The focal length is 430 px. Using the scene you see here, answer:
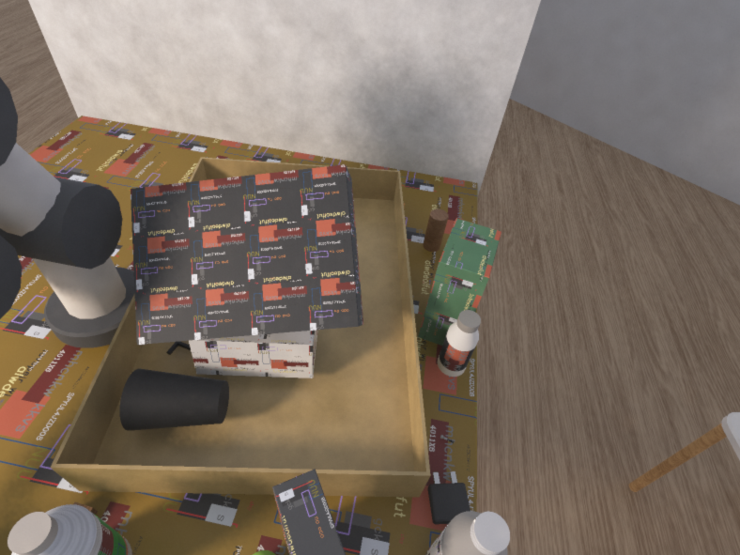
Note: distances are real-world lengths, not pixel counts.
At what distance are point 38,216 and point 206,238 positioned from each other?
6.91 inches

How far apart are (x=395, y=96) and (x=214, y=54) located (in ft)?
1.28

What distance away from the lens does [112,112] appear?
1.05 metres

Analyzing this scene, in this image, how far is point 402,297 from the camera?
0.73m

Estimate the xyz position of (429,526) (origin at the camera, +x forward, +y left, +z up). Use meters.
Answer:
(0.510, -0.070, -0.293)

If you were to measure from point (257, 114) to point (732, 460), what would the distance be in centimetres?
181.8

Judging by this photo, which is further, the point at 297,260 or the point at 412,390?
the point at 412,390

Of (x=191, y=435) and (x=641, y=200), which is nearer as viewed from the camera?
(x=191, y=435)

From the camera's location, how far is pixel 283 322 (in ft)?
1.72

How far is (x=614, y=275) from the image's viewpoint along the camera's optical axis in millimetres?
2014

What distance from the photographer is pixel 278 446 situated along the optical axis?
55.6 centimetres

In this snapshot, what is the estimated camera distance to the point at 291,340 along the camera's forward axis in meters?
0.57

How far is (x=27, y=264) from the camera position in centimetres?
73.2

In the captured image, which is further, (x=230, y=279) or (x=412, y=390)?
(x=412, y=390)

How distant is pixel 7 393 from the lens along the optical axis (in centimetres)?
57.6

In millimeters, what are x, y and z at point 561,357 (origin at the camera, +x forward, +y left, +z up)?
(1669, -736, -308)

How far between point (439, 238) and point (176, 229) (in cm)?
46.0
